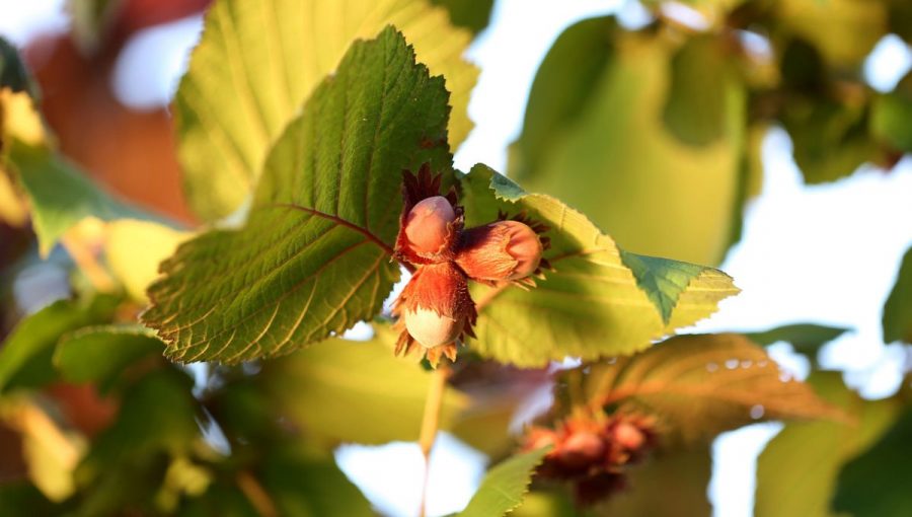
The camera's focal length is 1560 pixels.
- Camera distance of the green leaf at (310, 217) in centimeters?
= 44.1
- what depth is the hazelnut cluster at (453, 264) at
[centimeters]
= 43.5
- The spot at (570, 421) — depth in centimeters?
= 53.5
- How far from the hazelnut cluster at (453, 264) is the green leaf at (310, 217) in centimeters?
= 4.3
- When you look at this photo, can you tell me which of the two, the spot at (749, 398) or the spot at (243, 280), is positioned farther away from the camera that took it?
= spot at (749, 398)
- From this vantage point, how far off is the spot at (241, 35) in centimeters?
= 55.9
